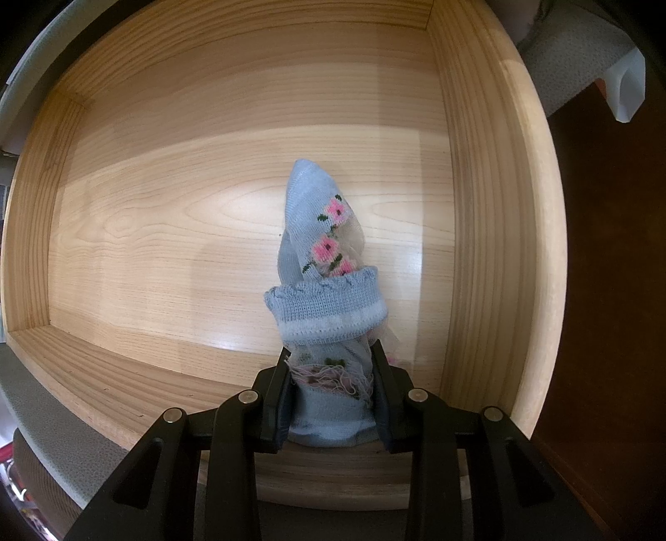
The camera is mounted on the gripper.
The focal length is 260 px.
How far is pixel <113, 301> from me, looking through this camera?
About 13 cm from the camera.

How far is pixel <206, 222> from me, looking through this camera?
About 12 cm from the camera.

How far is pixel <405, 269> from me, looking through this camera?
About 12 cm from the camera.

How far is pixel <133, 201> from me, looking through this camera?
About 12 cm from the camera.

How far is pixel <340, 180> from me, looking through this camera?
About 11 cm from the camera.

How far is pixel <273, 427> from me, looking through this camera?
About 7 cm from the camera.

